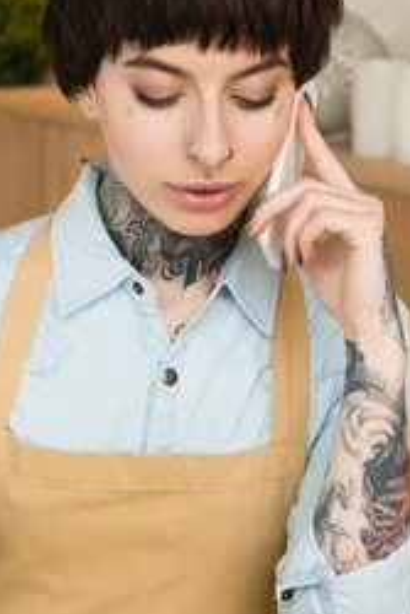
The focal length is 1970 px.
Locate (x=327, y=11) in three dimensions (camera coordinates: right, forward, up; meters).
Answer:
(0.11, 1.69, 0.25)

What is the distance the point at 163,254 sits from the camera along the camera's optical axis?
1795mm

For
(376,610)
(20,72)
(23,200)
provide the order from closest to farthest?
(376,610), (23,200), (20,72)

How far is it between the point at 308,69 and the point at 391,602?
0.47 m

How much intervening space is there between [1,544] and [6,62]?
2070 mm

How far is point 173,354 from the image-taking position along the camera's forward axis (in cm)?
177

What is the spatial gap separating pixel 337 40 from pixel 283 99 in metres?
1.11

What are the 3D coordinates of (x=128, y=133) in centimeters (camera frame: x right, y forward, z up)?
(-6, 165, 14)

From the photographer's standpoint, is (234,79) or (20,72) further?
(20,72)

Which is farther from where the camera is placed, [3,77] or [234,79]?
[3,77]

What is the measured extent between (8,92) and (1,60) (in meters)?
0.08

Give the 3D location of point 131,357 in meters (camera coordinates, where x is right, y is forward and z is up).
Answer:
(-0.07, 1.77, -0.05)

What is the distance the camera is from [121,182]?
1.80m

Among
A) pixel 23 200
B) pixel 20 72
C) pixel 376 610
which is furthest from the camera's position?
pixel 20 72

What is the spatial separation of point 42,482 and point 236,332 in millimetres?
225

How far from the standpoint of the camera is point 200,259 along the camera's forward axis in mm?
1805

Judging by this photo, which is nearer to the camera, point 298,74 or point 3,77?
point 298,74

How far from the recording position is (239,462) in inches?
68.9

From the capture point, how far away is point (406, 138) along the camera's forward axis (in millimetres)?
2513

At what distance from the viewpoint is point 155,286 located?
70.7 inches

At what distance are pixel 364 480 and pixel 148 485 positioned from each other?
0.21 meters

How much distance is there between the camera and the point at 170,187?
166 centimetres

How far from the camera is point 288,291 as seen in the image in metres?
1.83
